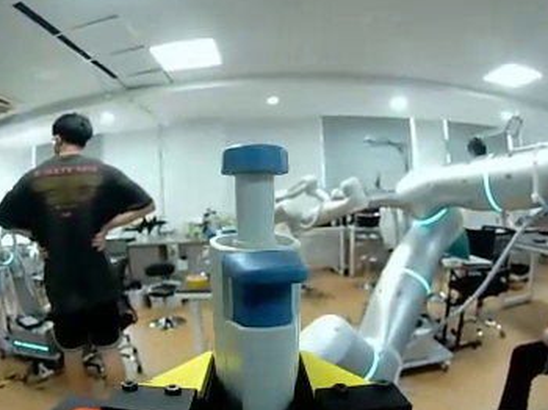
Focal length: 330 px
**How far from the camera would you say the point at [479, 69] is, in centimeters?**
Somewhere near 311.3 cm.

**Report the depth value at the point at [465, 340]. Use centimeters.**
I'd say 224.2 cm.

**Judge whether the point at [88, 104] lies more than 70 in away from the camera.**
yes

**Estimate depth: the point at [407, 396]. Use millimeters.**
Maybe 1679 mm.

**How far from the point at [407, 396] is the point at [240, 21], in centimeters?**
294.9 cm

